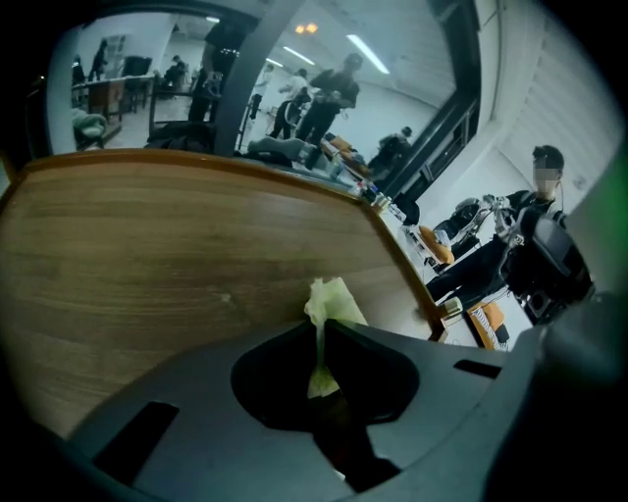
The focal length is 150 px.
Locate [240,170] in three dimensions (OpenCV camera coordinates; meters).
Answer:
(-0.100, -0.104, 0.168)

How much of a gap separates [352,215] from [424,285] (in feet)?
0.560

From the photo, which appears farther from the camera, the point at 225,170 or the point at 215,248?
the point at 225,170

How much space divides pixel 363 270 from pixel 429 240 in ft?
5.692

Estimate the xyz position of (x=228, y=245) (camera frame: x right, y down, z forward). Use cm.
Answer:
(-7.6, -0.3, 11.5)

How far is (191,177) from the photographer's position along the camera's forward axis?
12.9cm

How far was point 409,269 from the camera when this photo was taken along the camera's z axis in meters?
0.223

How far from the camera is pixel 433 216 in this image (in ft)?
6.669

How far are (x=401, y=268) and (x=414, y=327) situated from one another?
10.0 cm

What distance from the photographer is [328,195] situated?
25.6 cm

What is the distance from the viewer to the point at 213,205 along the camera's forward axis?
0.128m

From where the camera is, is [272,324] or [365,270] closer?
[272,324]

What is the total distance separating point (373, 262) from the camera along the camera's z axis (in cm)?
20.3

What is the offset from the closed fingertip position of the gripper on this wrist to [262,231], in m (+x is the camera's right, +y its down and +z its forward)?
(-0.062, -0.071, 0.032)

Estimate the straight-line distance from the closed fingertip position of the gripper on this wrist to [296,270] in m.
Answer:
0.050

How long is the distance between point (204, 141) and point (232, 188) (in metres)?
0.464

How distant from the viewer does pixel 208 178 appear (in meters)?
0.141

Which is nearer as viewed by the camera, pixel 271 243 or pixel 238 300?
pixel 238 300

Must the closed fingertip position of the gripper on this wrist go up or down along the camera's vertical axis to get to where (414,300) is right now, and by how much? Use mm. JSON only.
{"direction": "down", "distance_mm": 25}

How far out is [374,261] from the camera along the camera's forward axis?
0.205 m

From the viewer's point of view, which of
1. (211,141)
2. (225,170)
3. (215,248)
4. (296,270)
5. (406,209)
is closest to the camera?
(215,248)

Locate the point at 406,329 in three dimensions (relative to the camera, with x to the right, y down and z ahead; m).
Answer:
(0.111, 0.100, 0.154)

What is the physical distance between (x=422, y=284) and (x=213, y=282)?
271mm

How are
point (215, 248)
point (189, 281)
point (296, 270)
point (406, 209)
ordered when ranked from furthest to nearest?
point (406, 209) → point (296, 270) → point (215, 248) → point (189, 281)

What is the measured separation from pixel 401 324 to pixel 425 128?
194.8 cm

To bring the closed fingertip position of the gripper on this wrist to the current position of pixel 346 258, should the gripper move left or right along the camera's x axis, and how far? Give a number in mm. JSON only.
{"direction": "right", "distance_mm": 29}

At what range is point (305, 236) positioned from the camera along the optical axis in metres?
0.167
